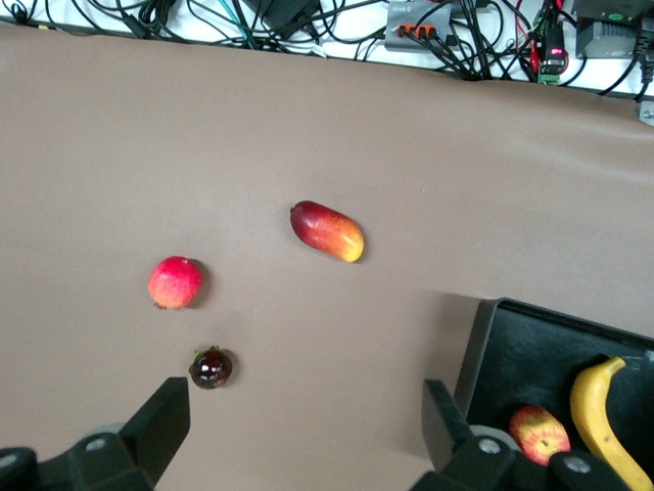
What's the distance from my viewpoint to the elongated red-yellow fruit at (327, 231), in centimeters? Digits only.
56.9
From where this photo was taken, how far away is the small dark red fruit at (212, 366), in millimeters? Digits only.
592
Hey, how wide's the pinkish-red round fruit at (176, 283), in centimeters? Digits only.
8.1
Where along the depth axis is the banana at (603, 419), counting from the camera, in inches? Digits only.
21.1
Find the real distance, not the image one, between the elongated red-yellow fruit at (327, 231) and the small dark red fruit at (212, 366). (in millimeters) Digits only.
266
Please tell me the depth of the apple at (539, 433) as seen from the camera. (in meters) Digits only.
0.516
